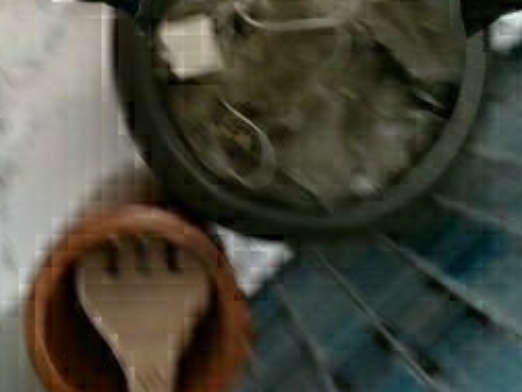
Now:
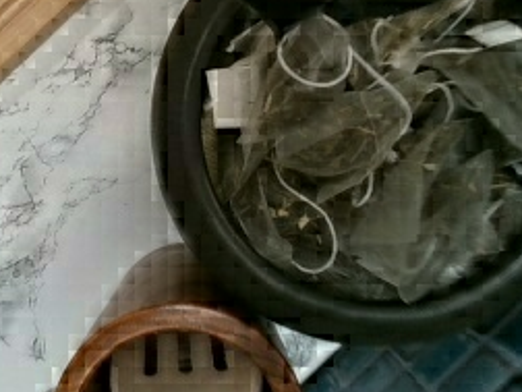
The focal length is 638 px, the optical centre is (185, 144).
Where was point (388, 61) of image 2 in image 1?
[319, 7]
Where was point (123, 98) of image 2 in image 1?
[84, 28]
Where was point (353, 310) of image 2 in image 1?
[281, 213]
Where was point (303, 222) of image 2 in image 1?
[242, 140]
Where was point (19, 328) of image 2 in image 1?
out of view
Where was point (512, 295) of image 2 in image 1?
[413, 203]
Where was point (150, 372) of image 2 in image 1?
[108, 269]
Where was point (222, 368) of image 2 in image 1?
[171, 266]
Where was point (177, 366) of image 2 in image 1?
[132, 264]
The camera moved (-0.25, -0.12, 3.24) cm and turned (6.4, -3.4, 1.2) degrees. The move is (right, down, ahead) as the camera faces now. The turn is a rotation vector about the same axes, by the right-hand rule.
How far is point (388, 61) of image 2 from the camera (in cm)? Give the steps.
In image 1: (319, 7)
Lens distortion: small
Without the rotation = (319, 7) rotated by (-6.4, 3.4, -1.2) degrees = (354, 76)
Parallax in x = 354 - 388 = -34 px
Pixels from centre = 354 - 185 = 169 px
Depth = (focal length × move right - pixels from centre × move ahead) / parallax = (638 × (-0.25) - 169 × 3.24) / (-34) = (-159.5 - 547.56) / (-34) = -707.06 / (-34) = 20.8 cm
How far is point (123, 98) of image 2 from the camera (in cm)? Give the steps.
In image 1: (84, 28)
Lens distortion: small
Without the rotation = (84, 28) rotated by (-6.4, 3.4, -1.2) degrees = (122, 103)
Parallax in y = 103 - 98 = 5 px, too small to triangulate
Estimated depth ≈ 36.6 cm
